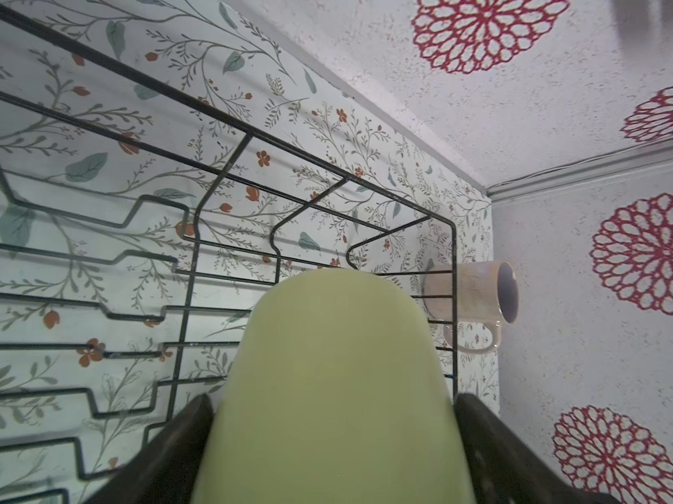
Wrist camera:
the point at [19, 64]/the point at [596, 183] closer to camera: The point at [19, 64].
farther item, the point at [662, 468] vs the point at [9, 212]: The point at [662, 468].
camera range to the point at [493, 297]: 37 cm.
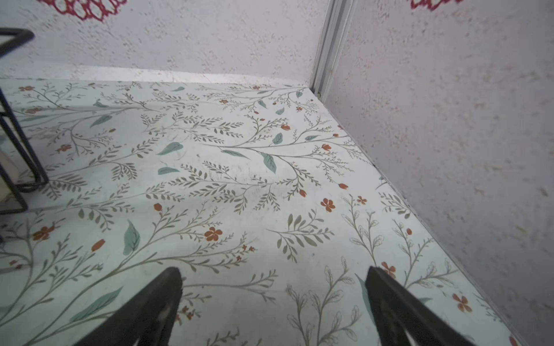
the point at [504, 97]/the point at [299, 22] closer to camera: The point at [504, 97].
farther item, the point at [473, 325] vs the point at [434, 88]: The point at [434, 88].
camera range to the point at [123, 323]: 6 cm.
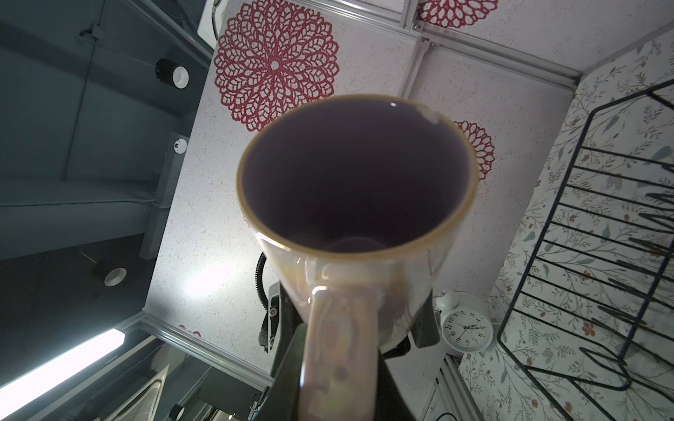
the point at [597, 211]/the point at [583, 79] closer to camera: The point at [597, 211].
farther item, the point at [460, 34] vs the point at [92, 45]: The point at [92, 45].
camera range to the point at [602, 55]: 50 cm.
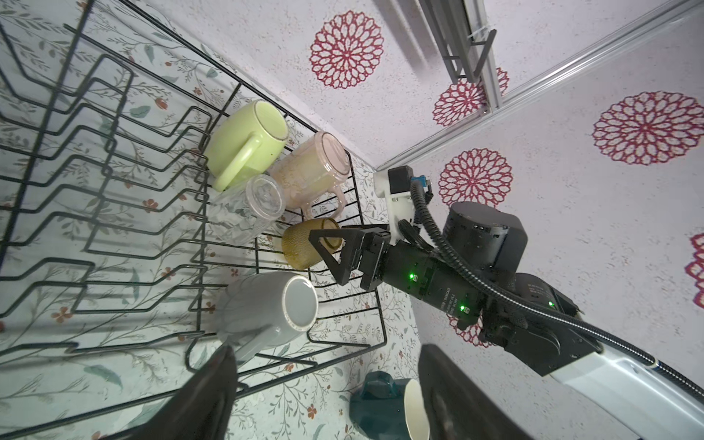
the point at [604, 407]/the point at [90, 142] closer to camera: The point at [604, 407].
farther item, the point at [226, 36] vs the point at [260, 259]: The point at [226, 36].
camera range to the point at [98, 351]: 21 cm.
